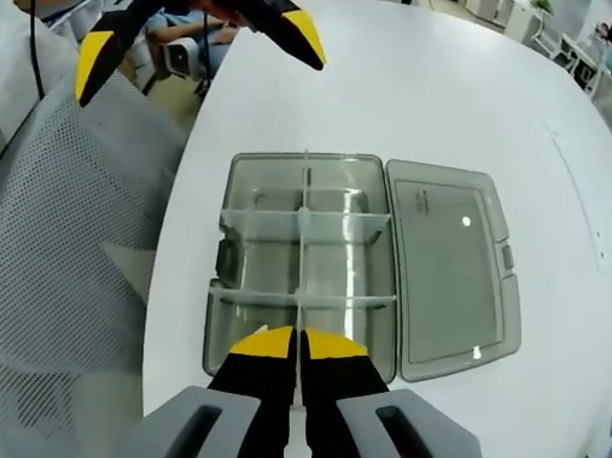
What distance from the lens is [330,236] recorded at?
19.6 centimetres

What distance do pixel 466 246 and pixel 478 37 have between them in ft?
2.075

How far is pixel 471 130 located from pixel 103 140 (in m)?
0.414

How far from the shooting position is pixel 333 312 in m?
0.184

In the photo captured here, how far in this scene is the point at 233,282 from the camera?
187 millimetres

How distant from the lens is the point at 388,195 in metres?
0.175

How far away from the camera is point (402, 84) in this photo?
11.41 inches

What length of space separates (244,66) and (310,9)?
292 mm

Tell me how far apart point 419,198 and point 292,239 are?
0.353ft

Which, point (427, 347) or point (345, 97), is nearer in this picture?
point (427, 347)

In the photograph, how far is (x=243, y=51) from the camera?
335 millimetres

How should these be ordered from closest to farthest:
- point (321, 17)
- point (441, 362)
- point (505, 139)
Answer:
point (441, 362) → point (505, 139) → point (321, 17)

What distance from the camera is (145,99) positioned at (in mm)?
205

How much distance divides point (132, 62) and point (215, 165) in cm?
196.3

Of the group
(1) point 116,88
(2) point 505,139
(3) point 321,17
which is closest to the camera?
(1) point 116,88

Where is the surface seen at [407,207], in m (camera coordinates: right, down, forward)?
(0.078, -0.016, 0.187)

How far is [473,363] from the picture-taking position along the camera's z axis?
13.4 centimetres

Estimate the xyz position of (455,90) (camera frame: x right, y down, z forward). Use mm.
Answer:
(224, -200, 291)

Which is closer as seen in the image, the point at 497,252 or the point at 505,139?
the point at 497,252

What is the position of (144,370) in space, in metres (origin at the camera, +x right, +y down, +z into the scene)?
(-0.138, 0.125, 0.163)

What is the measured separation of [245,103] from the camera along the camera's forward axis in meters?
0.277

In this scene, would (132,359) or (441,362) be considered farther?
(132,359)

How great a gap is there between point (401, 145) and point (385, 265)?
0.473 feet
